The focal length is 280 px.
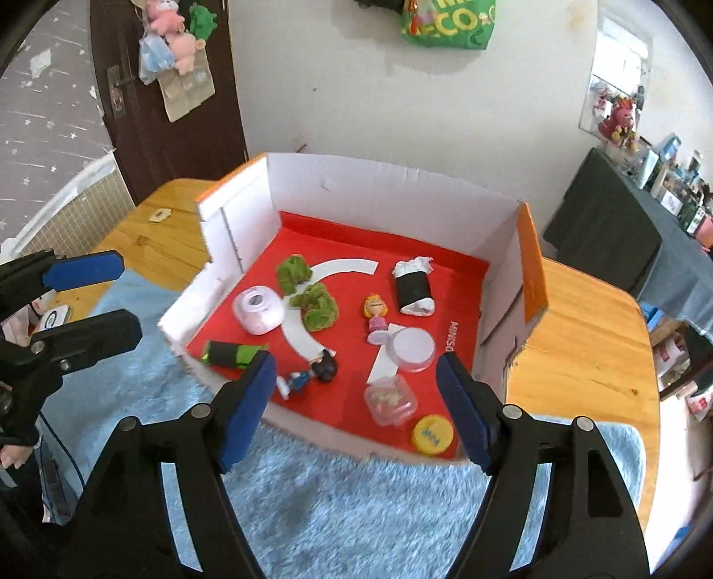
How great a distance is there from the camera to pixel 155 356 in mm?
239

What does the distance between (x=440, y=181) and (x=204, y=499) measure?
27.4 centimetres

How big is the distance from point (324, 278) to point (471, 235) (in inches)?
6.46

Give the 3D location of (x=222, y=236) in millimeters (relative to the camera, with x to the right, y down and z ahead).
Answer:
(-137, -56, 258)

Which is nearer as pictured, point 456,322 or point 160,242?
point 456,322

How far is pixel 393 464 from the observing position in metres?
0.19

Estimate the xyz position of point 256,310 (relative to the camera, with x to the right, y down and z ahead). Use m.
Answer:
(-0.090, 0.018, 0.241)

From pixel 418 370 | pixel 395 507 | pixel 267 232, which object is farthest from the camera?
pixel 267 232

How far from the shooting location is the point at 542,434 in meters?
0.06

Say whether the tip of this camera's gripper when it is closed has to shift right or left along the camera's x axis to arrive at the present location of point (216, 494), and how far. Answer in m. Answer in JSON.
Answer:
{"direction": "left", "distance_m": 0.035}

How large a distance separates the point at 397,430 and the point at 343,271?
175 millimetres

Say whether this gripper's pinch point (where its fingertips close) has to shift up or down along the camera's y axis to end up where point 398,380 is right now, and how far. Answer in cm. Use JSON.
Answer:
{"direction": "down", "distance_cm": 3.9}

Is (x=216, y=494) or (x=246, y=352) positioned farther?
(x=246, y=352)

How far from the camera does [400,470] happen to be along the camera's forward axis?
0.19m

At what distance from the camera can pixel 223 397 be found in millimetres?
83

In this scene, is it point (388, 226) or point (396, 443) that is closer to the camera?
point (396, 443)

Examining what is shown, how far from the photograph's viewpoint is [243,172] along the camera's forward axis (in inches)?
10.07

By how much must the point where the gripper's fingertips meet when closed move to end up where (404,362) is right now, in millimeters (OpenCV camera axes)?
(43, 26, 102)

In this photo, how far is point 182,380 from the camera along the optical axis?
0.23 metres

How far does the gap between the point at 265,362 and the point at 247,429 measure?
0.03 meters

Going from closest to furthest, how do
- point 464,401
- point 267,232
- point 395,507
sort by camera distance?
point 464,401
point 395,507
point 267,232

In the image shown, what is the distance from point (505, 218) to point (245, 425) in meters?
0.27

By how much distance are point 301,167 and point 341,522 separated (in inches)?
13.55

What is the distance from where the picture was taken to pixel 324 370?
224 mm

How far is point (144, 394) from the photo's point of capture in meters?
0.21

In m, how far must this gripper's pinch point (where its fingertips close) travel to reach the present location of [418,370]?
0.12

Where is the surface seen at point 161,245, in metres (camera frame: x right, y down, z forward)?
(-0.310, -0.073, 0.357)
